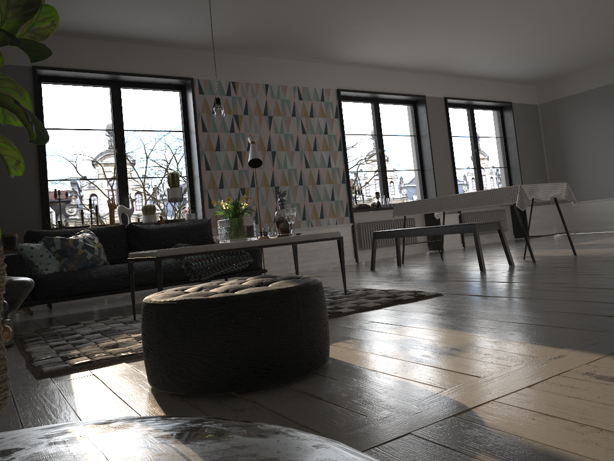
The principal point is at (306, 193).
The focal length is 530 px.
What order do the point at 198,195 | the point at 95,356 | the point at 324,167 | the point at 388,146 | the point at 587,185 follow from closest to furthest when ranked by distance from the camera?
the point at 95,356
the point at 198,195
the point at 324,167
the point at 587,185
the point at 388,146

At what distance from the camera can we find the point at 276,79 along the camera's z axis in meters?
7.45

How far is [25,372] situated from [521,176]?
9445 millimetres

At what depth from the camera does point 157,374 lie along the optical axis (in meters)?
1.87

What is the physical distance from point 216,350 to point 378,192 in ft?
21.9

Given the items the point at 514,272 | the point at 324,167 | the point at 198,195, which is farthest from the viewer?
the point at 324,167

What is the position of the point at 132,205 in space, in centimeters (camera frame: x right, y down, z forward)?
(-206, 13, 627)

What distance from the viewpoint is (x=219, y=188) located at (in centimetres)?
680

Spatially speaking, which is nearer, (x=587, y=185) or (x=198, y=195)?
(x=198, y=195)

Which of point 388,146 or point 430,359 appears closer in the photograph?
point 430,359

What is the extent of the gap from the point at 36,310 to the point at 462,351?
16.0 ft

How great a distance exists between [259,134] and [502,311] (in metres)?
4.91

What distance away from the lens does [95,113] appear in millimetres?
36001

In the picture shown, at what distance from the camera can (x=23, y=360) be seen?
9.26 ft

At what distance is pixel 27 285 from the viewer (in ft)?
10.9

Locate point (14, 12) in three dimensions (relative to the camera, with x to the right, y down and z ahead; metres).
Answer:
(-0.80, -0.50, 1.45)

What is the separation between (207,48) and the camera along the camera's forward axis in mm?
6810

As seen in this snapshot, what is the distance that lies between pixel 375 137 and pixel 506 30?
8.15ft

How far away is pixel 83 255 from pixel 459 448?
157 inches

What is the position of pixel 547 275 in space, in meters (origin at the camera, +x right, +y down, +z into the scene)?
(1.89, 0.64, 4.17)

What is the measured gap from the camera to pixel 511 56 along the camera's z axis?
8512 mm

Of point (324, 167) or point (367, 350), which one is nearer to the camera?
point (367, 350)

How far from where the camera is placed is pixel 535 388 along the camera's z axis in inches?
61.8
